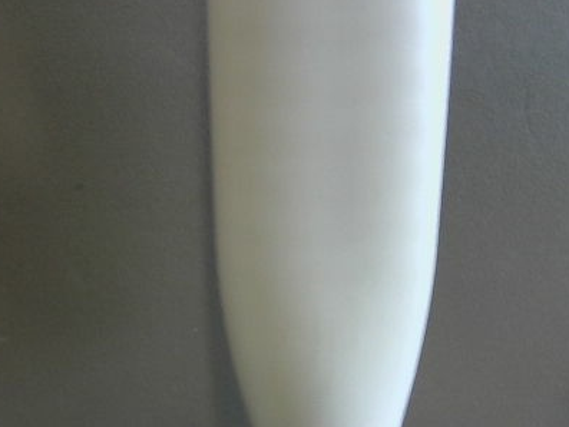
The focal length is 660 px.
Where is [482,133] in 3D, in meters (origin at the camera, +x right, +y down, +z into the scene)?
(0.059, -0.024, 0.202)

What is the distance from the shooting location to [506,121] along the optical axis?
0.20 metres

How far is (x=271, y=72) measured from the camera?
0.12 metres

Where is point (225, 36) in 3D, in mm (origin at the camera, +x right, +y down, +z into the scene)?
(-12, -35, 130)

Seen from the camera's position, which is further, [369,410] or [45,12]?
[45,12]

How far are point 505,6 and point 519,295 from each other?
8.8cm

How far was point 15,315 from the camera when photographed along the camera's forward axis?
0.20m

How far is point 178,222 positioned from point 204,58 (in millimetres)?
49

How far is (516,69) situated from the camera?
20.0cm

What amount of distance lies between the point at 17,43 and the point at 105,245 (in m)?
0.06

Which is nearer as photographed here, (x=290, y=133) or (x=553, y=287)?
(x=290, y=133)

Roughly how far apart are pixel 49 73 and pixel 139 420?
0.11 m

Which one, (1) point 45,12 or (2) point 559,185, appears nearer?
(1) point 45,12

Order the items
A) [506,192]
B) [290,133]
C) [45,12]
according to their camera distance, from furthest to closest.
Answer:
[506,192]
[45,12]
[290,133]

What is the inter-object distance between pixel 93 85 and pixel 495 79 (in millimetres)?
117

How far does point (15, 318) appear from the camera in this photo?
0.20m

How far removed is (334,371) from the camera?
12.5cm

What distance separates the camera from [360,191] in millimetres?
126

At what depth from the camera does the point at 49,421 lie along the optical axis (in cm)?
20.7

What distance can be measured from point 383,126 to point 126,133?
0.09 meters

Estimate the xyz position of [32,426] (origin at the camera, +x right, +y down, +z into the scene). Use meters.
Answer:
(-0.081, 0.068, 0.207)

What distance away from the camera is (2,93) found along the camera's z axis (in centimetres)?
18.8

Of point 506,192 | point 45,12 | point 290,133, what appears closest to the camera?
point 290,133
